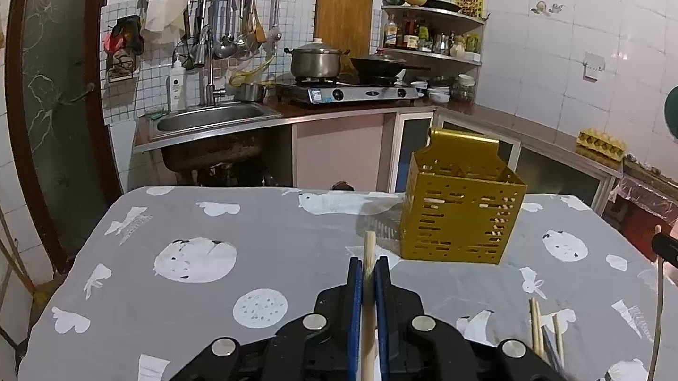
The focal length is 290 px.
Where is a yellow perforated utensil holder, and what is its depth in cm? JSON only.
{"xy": [463, 198], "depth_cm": 35.0}
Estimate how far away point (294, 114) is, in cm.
110.8
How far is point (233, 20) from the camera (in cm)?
115.7
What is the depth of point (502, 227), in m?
0.371
